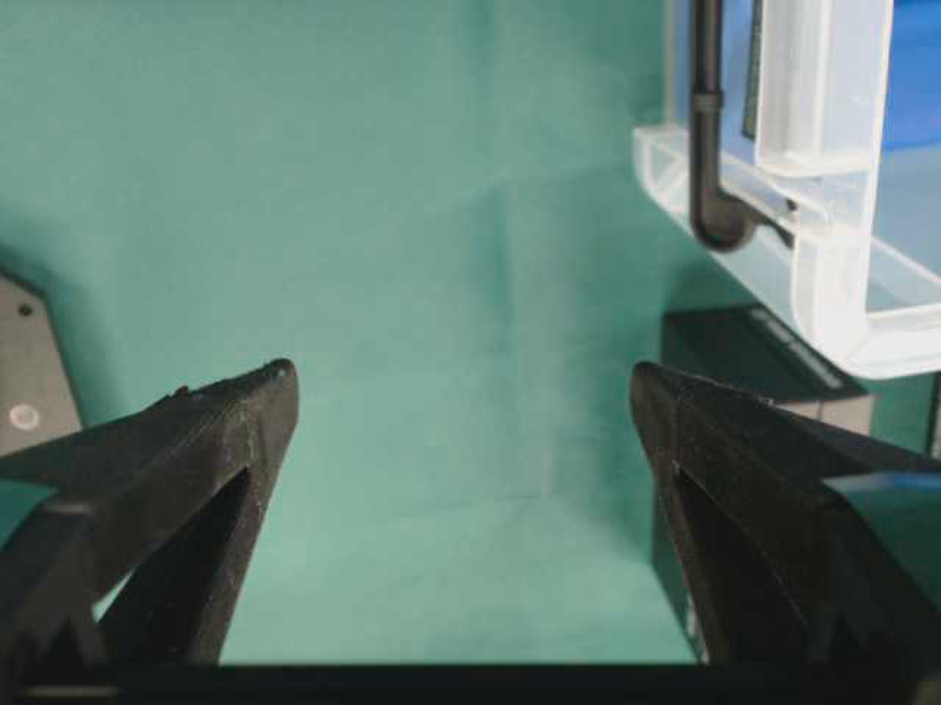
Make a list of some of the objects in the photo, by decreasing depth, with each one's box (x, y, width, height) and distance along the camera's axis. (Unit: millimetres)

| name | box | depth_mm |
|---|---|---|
| black box | [651, 306, 222, 355] | 383 |
| clear plastic container | [634, 0, 307, 377] | 237 |

